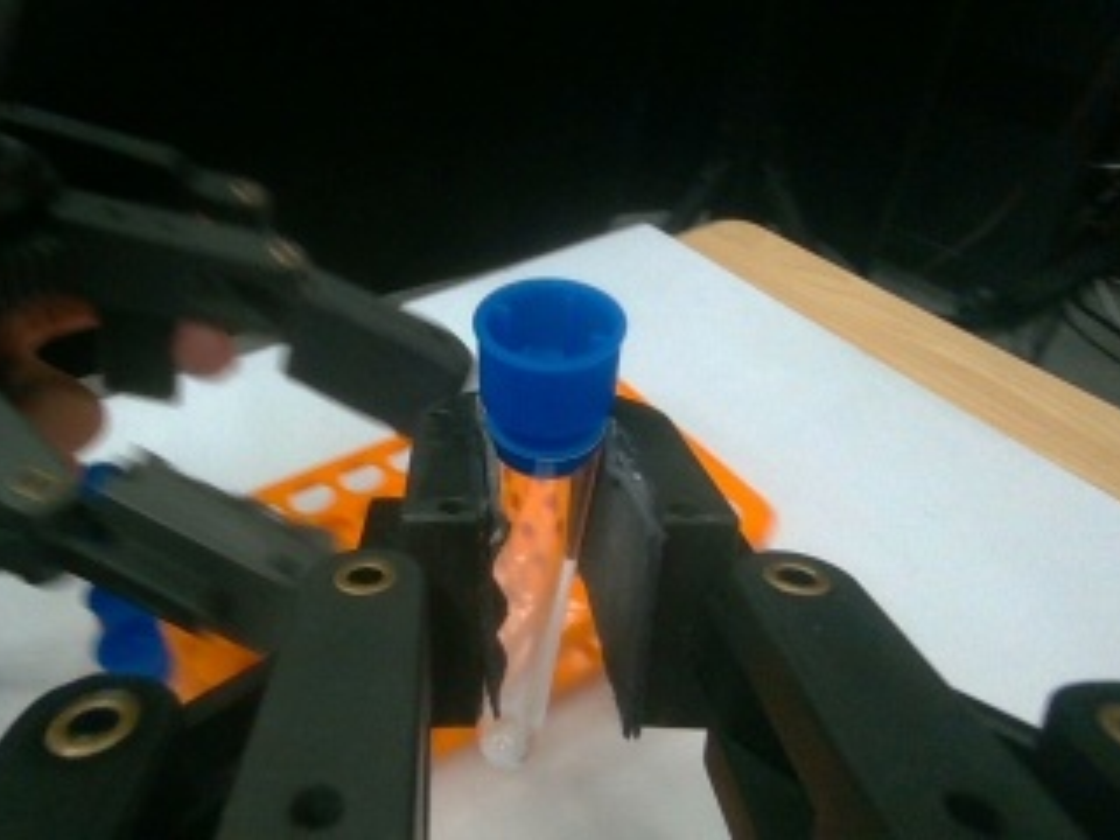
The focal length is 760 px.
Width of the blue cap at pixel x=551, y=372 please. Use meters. 0.012
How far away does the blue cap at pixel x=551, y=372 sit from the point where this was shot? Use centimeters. 6.6
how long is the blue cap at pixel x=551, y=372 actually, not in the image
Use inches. 0.8
